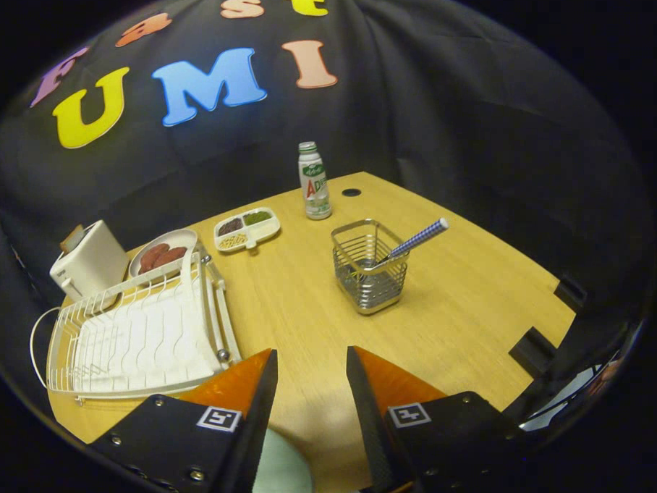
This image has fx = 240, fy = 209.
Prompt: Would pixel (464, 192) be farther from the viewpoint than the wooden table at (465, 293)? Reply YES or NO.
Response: YES.

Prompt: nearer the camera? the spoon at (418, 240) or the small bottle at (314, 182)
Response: I'd say the spoon.

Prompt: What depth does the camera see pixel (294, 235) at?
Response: About 490 mm.

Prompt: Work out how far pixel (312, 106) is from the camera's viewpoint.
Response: I'd say 728 mm.

